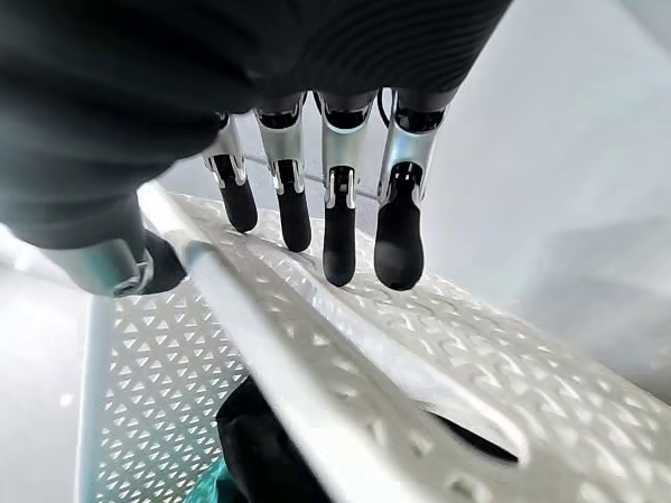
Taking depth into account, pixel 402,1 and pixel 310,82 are 2.3 centimetres apart.
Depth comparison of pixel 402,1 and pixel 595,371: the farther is pixel 595,371.
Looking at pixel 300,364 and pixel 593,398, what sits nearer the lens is pixel 300,364.
